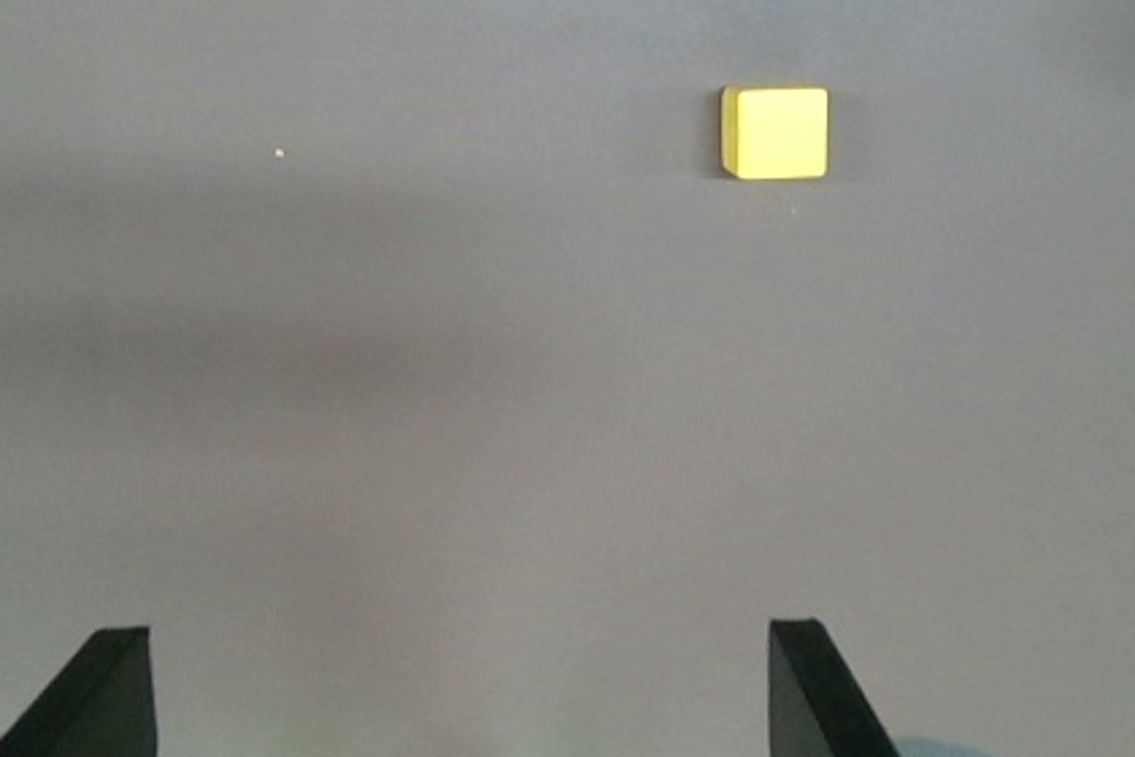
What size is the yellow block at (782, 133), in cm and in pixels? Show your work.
Real span ≈ 5.7 cm
Endpoints: (722, 133), (825, 133)
Span in the image = 825 - 722 = 103 px
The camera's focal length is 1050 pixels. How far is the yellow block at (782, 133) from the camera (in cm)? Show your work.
Distance = focal length * real span / span in the image = 1050 * 5.7 / 103 = 58.1 cm
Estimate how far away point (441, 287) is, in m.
0.65
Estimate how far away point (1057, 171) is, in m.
0.64
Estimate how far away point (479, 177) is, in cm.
63.5
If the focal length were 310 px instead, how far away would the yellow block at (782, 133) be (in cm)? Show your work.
Distance = focal length * real span / span in the image = 310 * 5.7 / 103 = 17.2 cm
